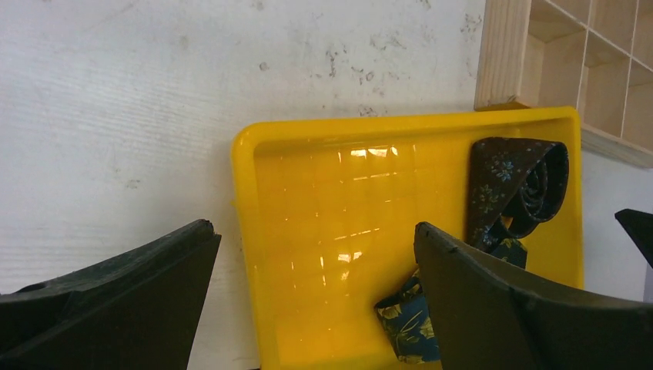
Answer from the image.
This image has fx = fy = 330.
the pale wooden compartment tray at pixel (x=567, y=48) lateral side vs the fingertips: right
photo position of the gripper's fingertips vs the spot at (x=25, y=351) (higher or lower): higher
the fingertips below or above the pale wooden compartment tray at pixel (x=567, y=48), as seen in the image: below
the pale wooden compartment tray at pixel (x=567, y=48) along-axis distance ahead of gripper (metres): 0.30
